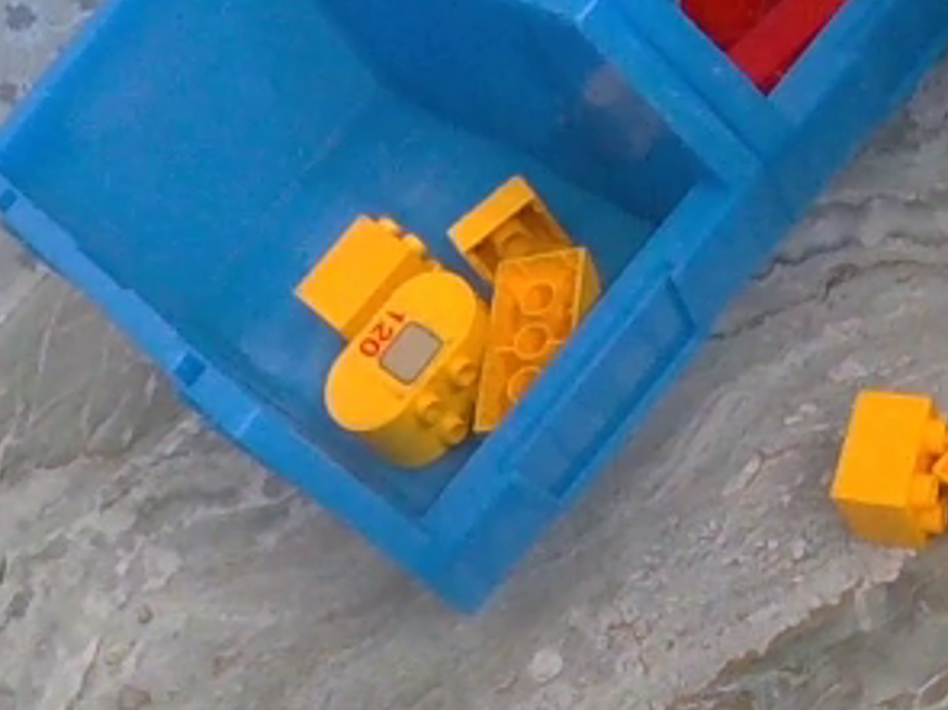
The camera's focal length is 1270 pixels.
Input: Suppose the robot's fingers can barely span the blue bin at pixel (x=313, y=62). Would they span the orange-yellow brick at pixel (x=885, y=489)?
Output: Yes.
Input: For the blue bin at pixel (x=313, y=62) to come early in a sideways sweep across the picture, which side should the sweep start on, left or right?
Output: Left.
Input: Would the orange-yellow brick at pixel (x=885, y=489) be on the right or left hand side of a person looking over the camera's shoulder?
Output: Right.
